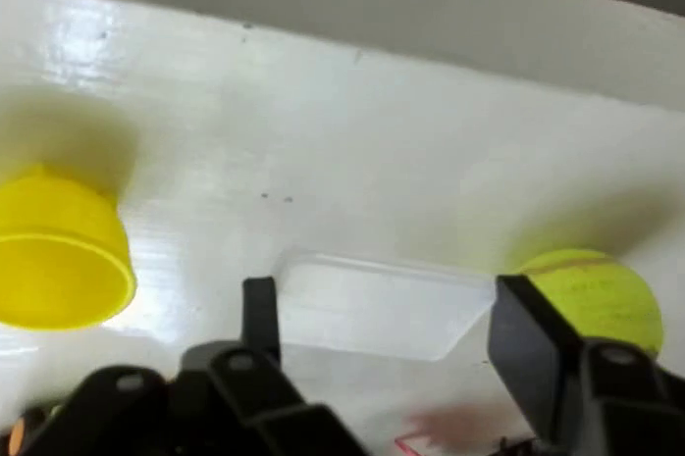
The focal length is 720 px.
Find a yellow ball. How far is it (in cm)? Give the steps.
Location: (592, 298)
Edges: (555, 250), (657, 353)
Size in the image = √((657 − 555)² + (353 − 250)²) = 145 px
True size ≈ 5.4 cm
Distance = focal length × true size / size in the image = 720 × 5.4 / 145 = 26.8 cm
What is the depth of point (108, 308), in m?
0.248
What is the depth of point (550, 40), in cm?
24.3
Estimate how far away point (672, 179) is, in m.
0.272
